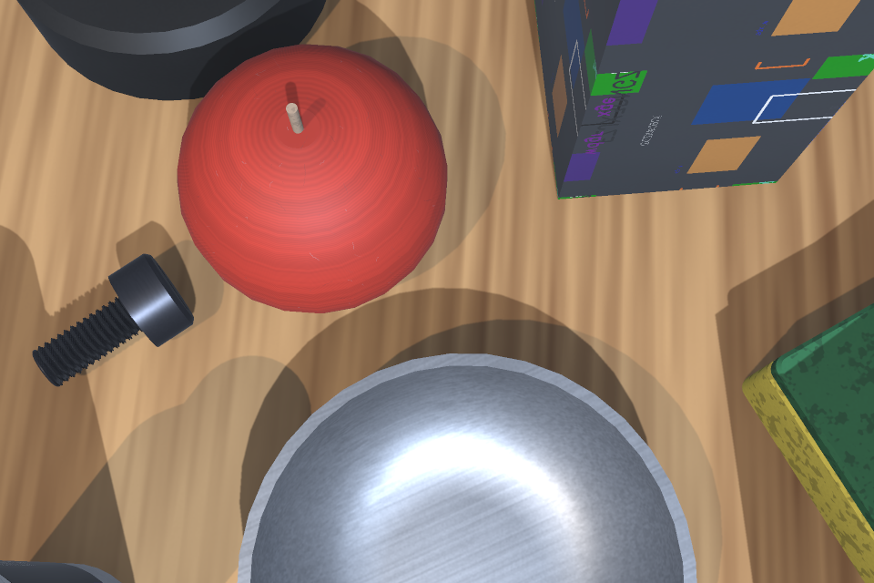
**the depth at the bolt near (117, 322), in m?**
roughly 0.265 m

**please estimate depth for the spot at (302, 319)
Use m.**
roughly 0.281 m

**I'd like to know the distance between the spot at (218, 39) and the bolt near (117, 322). Use m.**
roughly 0.079 m

**From the camera, how far is the spot at (253, 90), in m?**
roughly 0.233 m

**Depth reading at the spot at (116, 137), in m?**
roughly 0.296 m

**Give the 3D distance separating the spot at (351, 186) and the spot at (179, 33). Use m.**
roughly 0.076 m

**Which is the far one, the spot at (351, 186) or the spot at (218, 39)?**
the spot at (218, 39)

**Give the depth of the spot at (179, 33) relative to the camera. Use m.**
roughly 0.266 m

